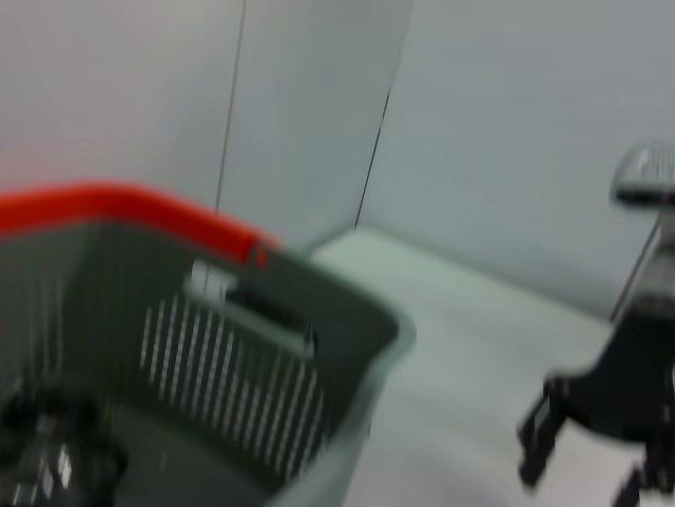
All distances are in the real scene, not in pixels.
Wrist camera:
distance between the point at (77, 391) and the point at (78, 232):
12.7 centimetres
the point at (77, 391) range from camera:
47.9 centimetres
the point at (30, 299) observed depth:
42.0 centimetres
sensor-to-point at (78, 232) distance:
42.8 centimetres
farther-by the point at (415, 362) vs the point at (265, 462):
22.8 centimetres
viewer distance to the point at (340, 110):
78.4 centimetres
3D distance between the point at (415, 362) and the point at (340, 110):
31.9 centimetres
